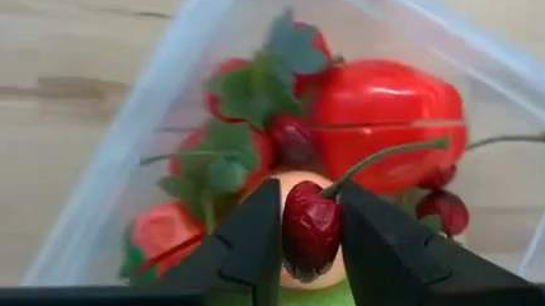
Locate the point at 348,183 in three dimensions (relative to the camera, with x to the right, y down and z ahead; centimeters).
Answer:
(1.9, 0.7, 10.4)

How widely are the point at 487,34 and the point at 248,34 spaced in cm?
12.8

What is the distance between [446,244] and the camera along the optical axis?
0.07 metres

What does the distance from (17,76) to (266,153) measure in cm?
12.8

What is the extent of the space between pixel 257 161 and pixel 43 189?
0.361 ft

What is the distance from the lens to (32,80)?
197 millimetres

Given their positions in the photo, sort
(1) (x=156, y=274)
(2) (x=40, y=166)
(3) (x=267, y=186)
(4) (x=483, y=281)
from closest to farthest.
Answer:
1. (4) (x=483, y=281)
2. (3) (x=267, y=186)
3. (1) (x=156, y=274)
4. (2) (x=40, y=166)

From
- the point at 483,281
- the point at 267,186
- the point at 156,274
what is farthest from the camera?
the point at 156,274

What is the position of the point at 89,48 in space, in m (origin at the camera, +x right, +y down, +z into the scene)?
(-0.089, -0.051, 0.199)

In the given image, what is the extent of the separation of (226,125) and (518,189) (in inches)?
6.43

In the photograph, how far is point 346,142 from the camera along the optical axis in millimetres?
169

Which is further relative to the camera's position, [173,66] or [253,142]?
[173,66]

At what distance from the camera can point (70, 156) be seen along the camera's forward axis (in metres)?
0.20

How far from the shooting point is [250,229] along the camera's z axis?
0.08 metres

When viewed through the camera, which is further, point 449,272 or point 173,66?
point 173,66

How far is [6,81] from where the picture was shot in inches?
7.73

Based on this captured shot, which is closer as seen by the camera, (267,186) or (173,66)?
(267,186)

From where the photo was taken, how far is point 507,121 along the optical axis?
219 millimetres

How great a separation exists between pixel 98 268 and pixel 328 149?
0.408 ft

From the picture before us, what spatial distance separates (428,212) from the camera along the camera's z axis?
193 mm

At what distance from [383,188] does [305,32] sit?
2.88 inches

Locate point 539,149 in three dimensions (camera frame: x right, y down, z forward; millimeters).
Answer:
(144, -2, 221)

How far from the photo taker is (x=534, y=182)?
221mm
